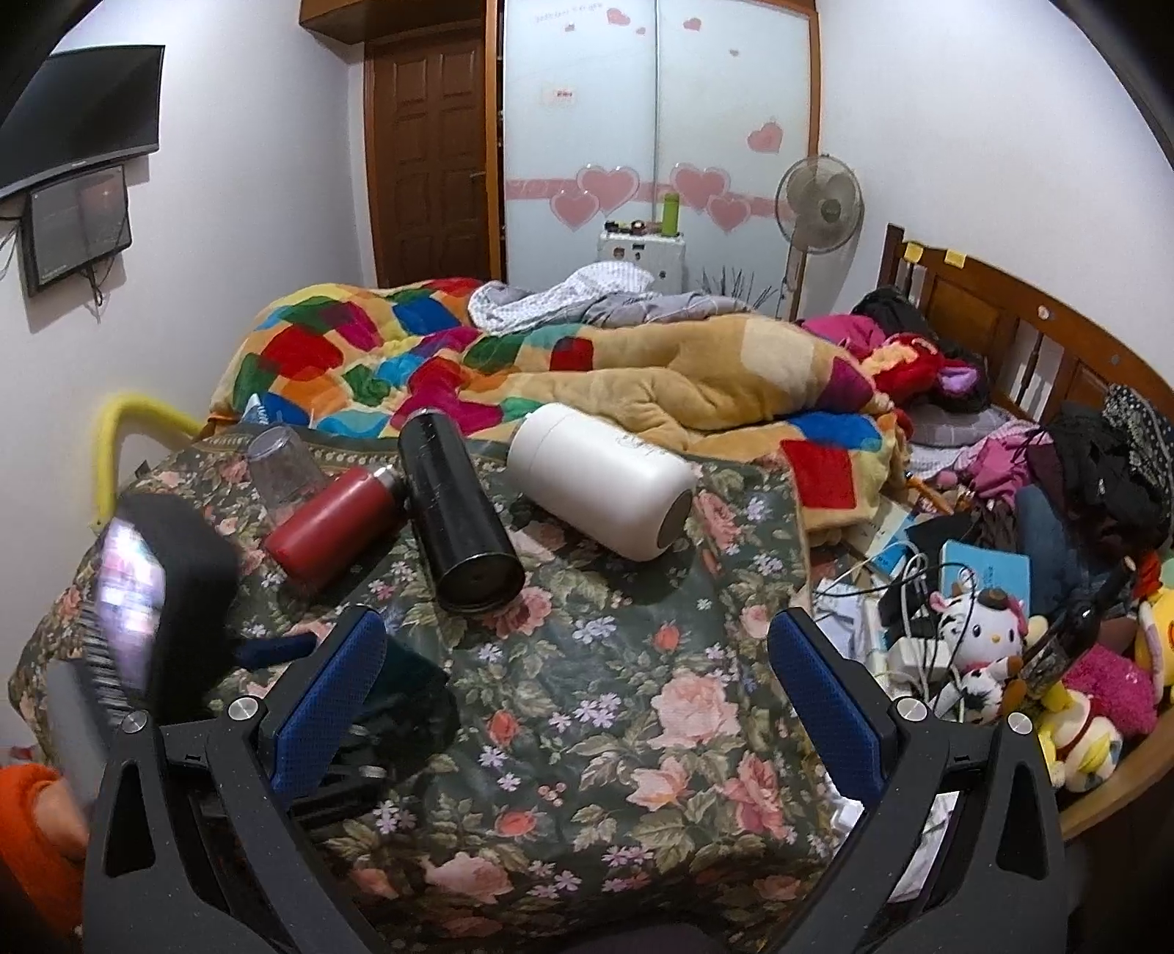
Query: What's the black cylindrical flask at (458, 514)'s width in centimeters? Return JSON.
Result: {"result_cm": 5.8}
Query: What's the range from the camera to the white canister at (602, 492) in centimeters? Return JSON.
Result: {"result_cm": 30.3}
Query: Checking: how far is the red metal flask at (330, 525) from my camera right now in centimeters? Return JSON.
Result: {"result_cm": 29.8}
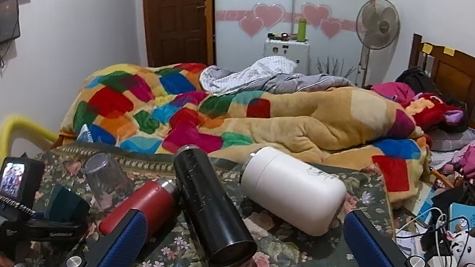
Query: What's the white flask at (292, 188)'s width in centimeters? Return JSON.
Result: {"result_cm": 7.8}
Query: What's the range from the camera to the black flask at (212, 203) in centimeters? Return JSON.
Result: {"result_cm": 27.1}
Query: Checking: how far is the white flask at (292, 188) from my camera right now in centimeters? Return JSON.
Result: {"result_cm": 27.4}
